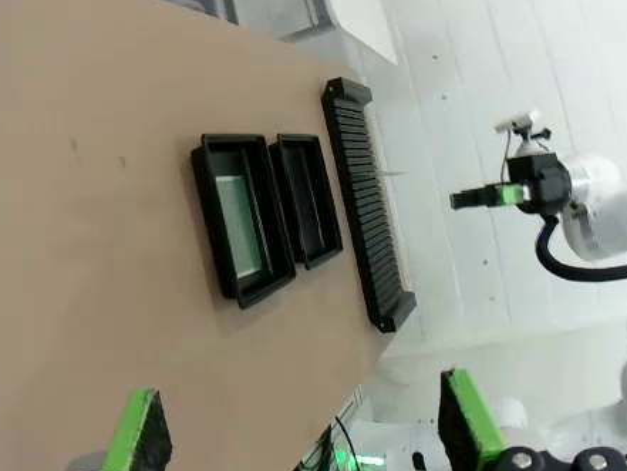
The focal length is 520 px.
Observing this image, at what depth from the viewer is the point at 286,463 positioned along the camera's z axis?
1.981 ft

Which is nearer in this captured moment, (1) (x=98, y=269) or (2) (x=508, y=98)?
(1) (x=98, y=269)

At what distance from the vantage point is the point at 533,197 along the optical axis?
679mm

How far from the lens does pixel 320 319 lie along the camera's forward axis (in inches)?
30.08

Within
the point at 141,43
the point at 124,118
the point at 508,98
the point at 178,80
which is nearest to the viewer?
the point at 124,118

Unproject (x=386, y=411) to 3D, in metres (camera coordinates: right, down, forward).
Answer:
(0.329, 0.803, 2.236)

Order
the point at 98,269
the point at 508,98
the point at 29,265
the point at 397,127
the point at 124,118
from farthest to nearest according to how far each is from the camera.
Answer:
the point at 397,127
the point at 508,98
the point at 124,118
the point at 98,269
the point at 29,265

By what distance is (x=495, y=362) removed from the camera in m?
2.01

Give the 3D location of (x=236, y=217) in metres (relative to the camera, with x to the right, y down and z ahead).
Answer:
(-0.091, -0.022, 0.603)

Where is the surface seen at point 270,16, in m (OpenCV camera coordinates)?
(-0.206, -1.050, 2.316)

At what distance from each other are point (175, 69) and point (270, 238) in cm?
24.3

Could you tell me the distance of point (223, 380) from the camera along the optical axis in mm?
528

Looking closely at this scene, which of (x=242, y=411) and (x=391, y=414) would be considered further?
(x=391, y=414)

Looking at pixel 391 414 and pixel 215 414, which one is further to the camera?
pixel 391 414

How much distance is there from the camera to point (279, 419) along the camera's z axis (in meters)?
0.61

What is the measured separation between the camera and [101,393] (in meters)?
0.38

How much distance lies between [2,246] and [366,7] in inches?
52.94

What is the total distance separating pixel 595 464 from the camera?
92 mm

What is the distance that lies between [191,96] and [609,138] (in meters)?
1.79

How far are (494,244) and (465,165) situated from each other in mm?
337

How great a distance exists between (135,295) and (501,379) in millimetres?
1915

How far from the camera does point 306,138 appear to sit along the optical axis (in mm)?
759

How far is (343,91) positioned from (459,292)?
4.534 feet
